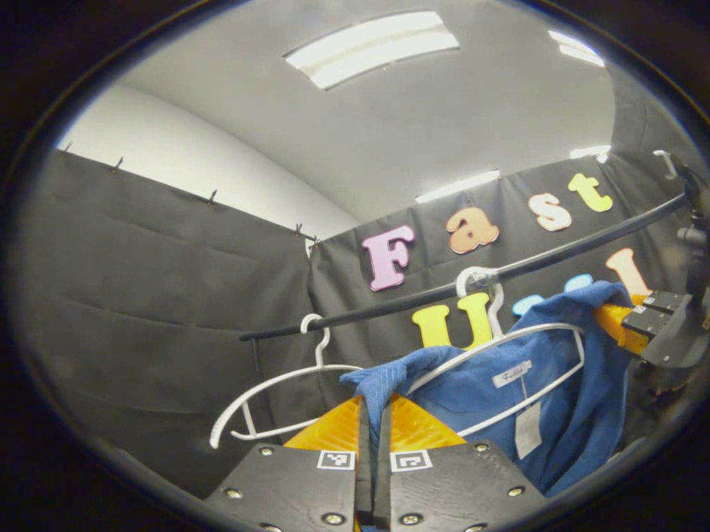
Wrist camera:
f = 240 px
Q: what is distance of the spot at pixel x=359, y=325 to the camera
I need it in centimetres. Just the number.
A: 103.0
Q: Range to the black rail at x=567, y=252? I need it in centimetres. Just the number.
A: 18.3
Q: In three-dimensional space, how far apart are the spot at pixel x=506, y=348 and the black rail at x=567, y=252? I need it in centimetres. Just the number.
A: 14.1
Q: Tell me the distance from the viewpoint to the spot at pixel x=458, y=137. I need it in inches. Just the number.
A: 74.5
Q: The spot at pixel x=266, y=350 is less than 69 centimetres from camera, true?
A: No
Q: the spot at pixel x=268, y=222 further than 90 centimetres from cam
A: Yes
